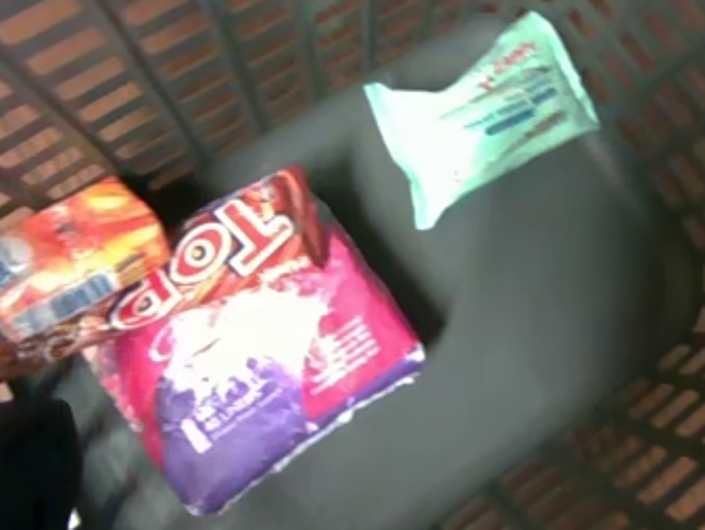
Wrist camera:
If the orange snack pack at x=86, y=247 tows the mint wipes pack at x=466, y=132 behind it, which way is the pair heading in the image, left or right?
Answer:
left
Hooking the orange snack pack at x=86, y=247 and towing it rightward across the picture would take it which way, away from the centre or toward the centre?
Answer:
toward the centre
